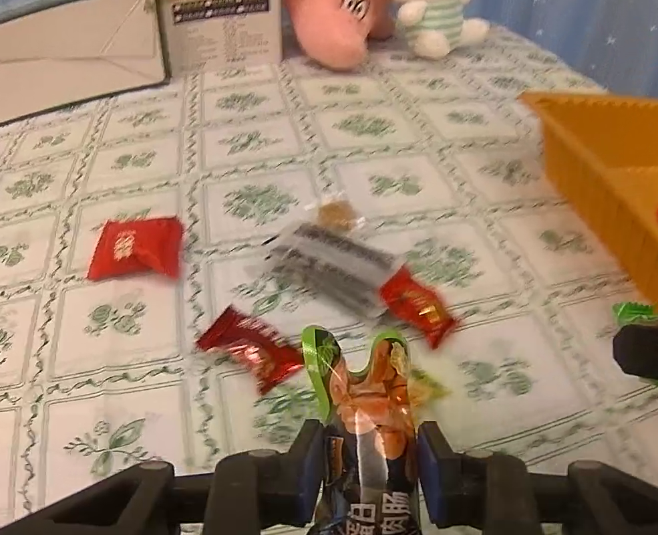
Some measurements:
the surface at (107,304) z-depth - 287 millimetres.
Distance (the surface at (280,64), the surface at (173,507)) - 545 millimetres.
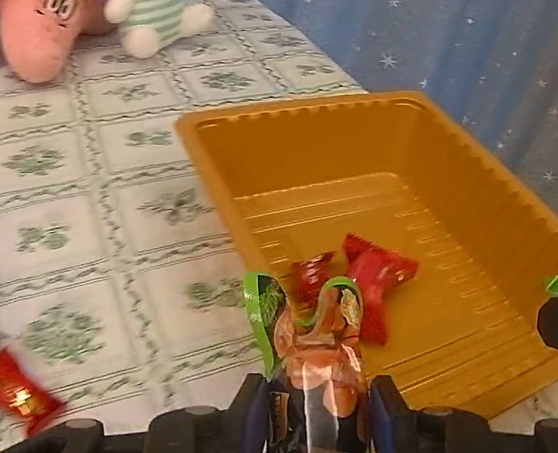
the surface at (428,34) z-depth - 896 millimetres.
Distance (the surface at (198,286), the surface at (161,1)) - 352 millimetres.
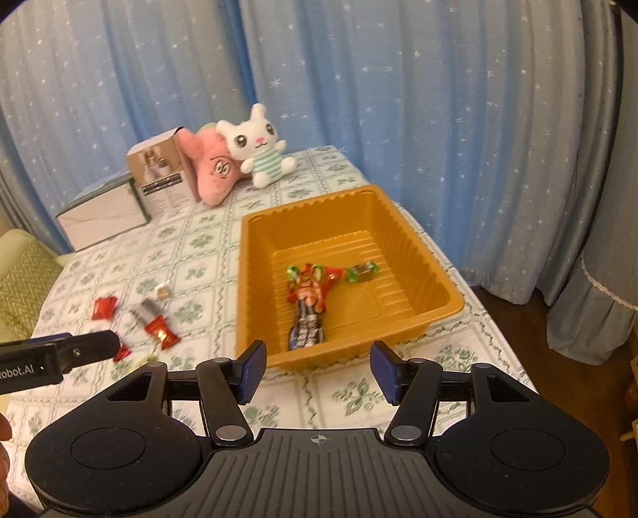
the surface at (415,464) z-depth - 47 millimetres.
Distance (the surface at (362,416), the surface at (550,386)) - 1105 millimetres.
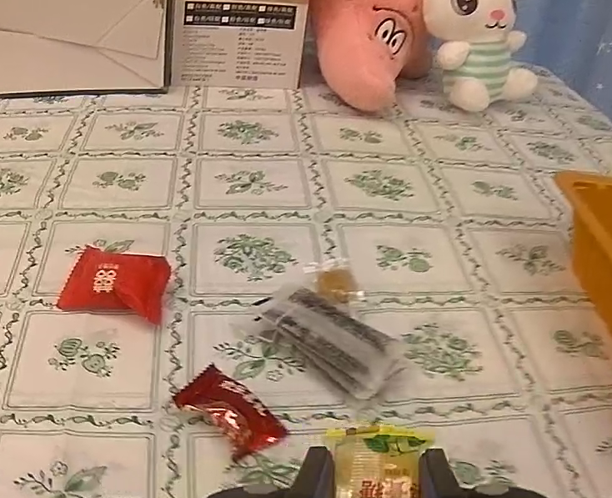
the surface at (139,417) z-depth - 298 millimetres.
Distance (the surface at (466,393), the surface at (184,121)) - 356 millimetres.
